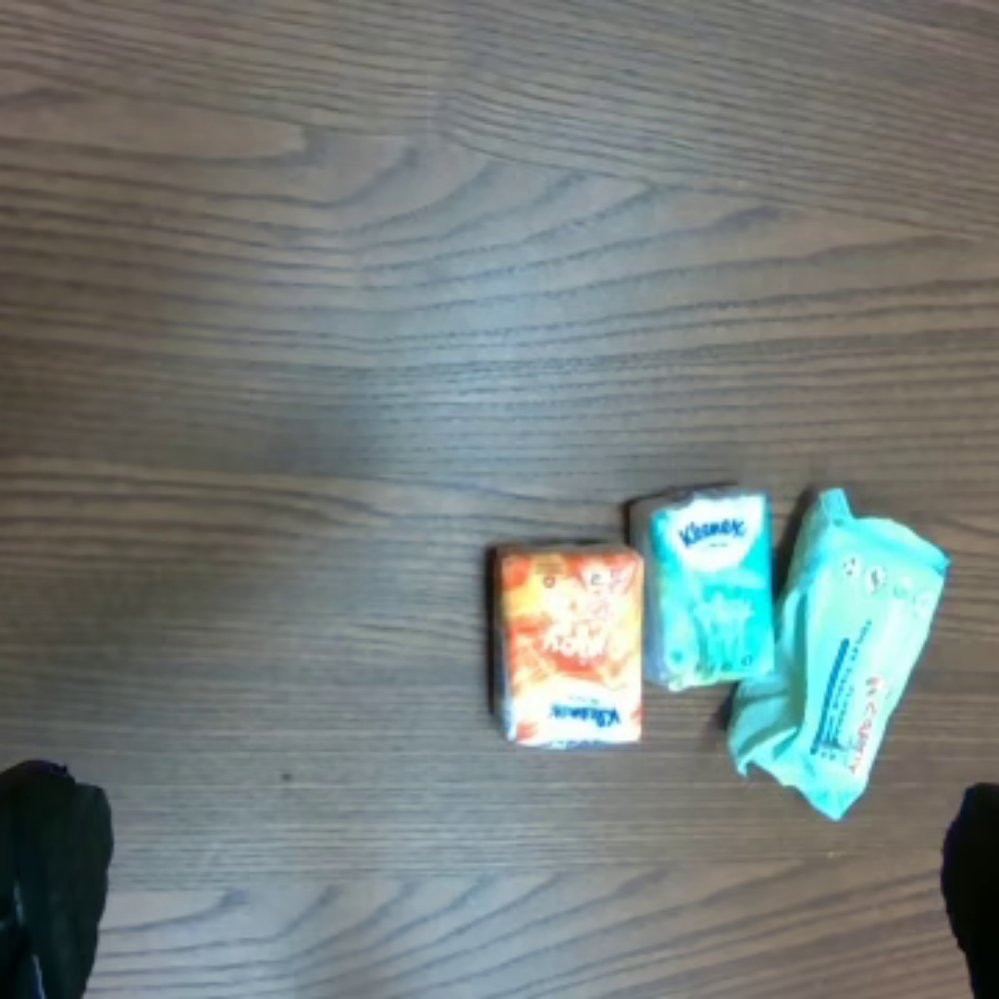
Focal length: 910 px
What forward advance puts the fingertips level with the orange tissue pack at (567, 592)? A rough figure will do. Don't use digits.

eight inches

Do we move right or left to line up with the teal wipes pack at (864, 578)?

right

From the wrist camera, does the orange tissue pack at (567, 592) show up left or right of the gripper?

right

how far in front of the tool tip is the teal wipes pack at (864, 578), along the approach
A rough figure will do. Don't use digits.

ten inches

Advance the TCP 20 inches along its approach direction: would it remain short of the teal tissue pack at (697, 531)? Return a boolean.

false

